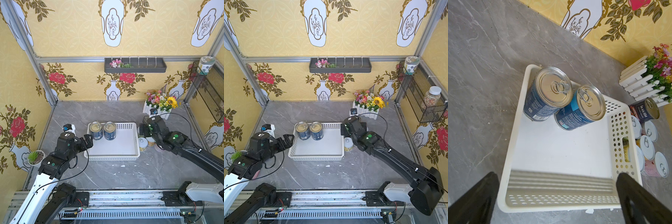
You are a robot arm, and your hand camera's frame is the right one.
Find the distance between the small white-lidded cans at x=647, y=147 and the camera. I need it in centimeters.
43.2 centimeters

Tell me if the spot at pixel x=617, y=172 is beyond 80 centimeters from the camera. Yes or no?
no

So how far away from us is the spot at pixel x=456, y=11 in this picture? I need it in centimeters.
30.9 centimeters

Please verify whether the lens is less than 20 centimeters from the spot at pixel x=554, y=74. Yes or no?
no

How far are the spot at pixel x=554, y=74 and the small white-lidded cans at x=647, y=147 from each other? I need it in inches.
15.4 inches

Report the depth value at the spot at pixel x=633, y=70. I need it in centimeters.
54.4 centimeters

